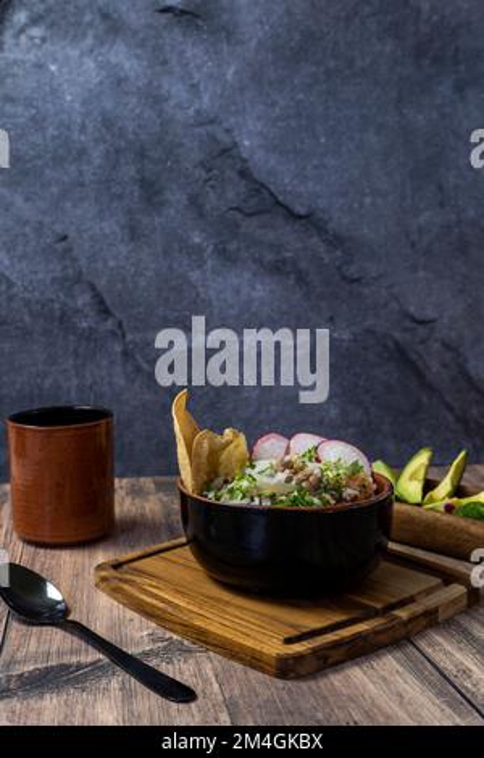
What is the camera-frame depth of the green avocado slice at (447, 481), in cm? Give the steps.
Edge pixels: (467, 452), (423, 506)
Actual size across the line of sight: about 9.4 cm
Size in pixels = sqrt((467 - 423)^2 + (506 - 452)^2) = 70 px
Focal length: about 920 px
Depth = focal length * actual size / size in pixels = 920 * 9.4 / 70 = 123.5 cm
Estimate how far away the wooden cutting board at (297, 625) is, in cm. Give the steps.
Edge pixels: (94, 584), (471, 601)
Actual size across the line of sight: about 38.0 cm
Size in pixels = sqrt((471 - 94)^2 + (601 - 584)^2) = 377 px
Depth = focal length * actual size / size in pixels = 920 * 38.0 / 377 = 92.7 cm
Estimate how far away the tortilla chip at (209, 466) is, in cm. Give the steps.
Edge pixels: (214, 432), (195, 493)
Actual size across the line of sight: about 7.1 cm
Size in pixels = sqrt((214 - 195)^2 + (493 - 432)^2) = 64 px
Depth = focal length * actual size / size in pixels = 920 * 7.1 / 64 = 102.1 cm
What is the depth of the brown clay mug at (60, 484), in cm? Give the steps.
Edge pixels: (60, 406), (60, 546)
Actual size across the line of sight: about 17.9 cm
Size in pixels = 546 - 406 = 140 px
Depth = focal length * actual size / size in pixels = 920 * 17.9 / 140 = 117.6 cm
